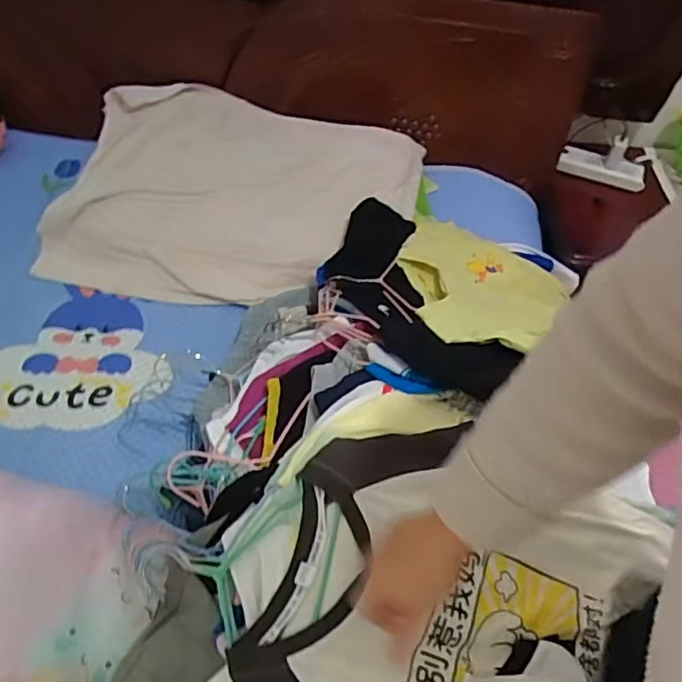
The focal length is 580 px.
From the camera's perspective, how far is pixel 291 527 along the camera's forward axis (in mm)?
572

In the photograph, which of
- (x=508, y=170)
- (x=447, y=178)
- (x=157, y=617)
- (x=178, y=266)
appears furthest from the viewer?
(x=508, y=170)

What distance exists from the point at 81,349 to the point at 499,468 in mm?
664

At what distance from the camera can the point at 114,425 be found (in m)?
0.784

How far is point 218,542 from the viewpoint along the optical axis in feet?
1.930

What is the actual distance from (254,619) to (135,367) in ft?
1.434

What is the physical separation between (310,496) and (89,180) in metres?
0.652

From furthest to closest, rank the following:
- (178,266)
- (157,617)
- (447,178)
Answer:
1. (447,178)
2. (178,266)
3. (157,617)

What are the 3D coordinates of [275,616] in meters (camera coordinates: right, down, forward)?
(-0.059, 0.250, 0.525)

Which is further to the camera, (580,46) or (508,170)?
(508,170)

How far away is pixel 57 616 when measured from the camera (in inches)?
22.37

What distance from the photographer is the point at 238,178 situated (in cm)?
94.9

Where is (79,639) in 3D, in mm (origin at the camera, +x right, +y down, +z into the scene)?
(-252, 288, 558)

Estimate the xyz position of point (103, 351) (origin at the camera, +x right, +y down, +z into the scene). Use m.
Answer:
(-0.348, 0.015, 0.850)

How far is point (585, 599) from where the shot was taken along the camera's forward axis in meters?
0.593

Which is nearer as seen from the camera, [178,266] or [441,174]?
[178,266]

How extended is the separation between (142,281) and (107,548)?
445mm

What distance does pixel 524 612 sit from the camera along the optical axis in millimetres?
566

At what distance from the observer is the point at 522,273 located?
3.135ft

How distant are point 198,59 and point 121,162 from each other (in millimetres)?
283

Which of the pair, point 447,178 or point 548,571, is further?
point 447,178

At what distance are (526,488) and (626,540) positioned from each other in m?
0.317

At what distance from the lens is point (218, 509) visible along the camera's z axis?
0.612 m
